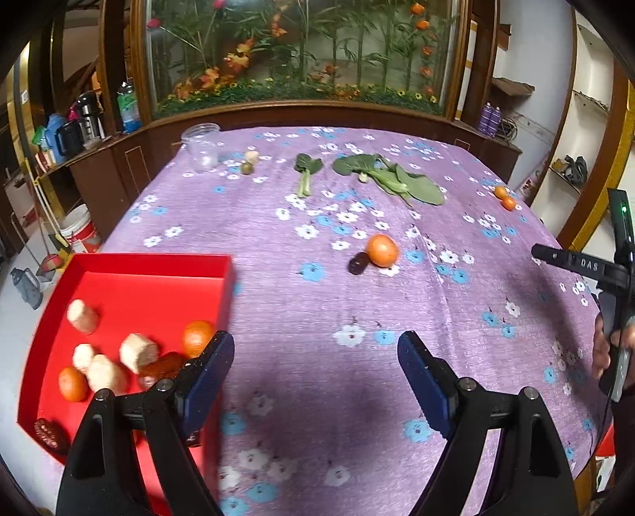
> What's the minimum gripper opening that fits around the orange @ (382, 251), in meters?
0.037 meters
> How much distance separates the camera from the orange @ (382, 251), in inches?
9.8 inches
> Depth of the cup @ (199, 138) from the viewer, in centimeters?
36.9 centimeters
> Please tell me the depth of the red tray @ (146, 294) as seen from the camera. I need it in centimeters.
21.6 centimeters
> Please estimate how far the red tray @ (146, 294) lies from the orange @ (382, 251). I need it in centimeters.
25.8 centimeters
